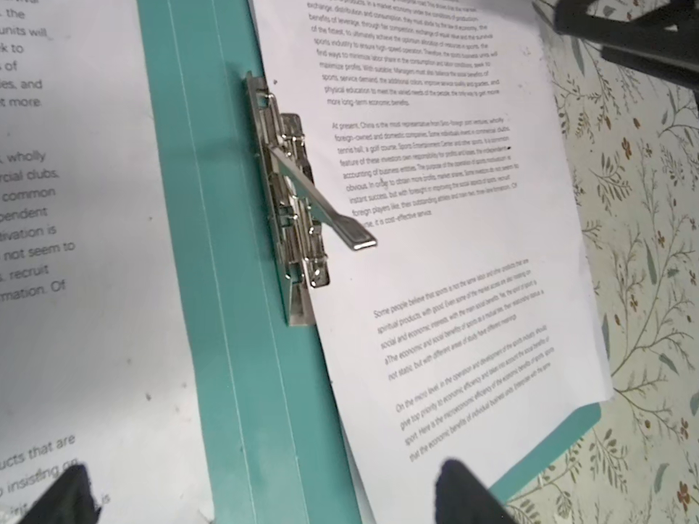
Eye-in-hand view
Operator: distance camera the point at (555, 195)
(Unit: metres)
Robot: Approximately 0.352 m.
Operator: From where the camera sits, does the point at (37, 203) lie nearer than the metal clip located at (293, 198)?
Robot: yes
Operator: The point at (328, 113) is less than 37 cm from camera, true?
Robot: yes
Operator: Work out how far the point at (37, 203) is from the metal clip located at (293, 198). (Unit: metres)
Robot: Around 0.095 m, point to point.
